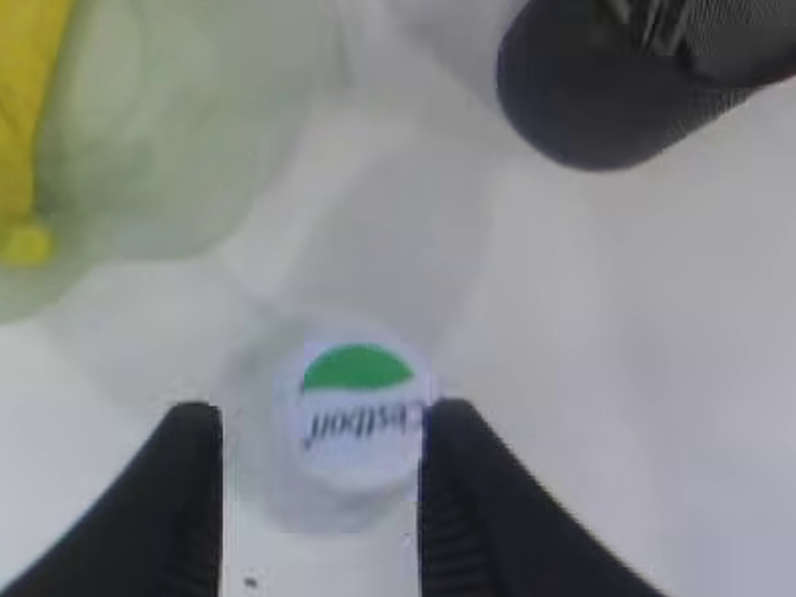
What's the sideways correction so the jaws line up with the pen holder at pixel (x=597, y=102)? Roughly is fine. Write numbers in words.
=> Ten centimetres to the right.
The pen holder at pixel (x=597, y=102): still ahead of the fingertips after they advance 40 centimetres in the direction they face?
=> No.
